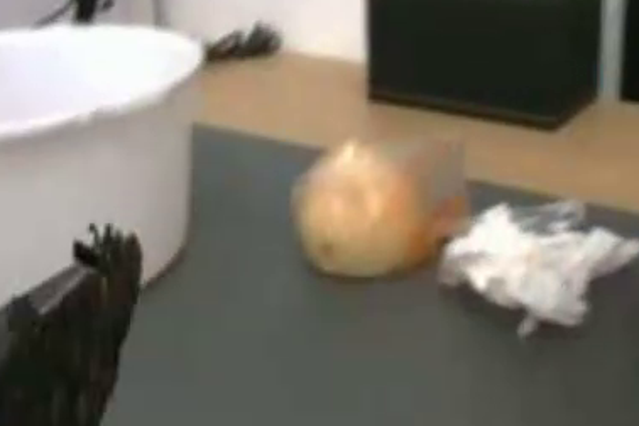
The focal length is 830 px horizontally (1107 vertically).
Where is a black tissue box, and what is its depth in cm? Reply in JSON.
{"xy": [496, 41], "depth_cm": 73.1}
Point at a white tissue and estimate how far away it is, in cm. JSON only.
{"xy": [529, 261], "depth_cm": 44.3}
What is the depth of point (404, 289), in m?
0.490
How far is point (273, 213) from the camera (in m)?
0.585
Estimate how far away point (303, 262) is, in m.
0.521
